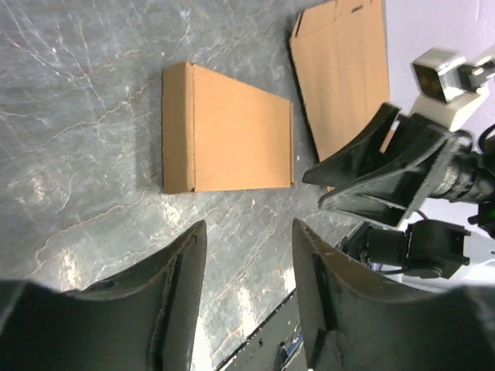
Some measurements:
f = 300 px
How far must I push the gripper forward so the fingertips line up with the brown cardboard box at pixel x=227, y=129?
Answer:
That'd be 0.092 metres.
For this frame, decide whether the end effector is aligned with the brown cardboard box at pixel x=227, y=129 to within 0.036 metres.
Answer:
Yes.
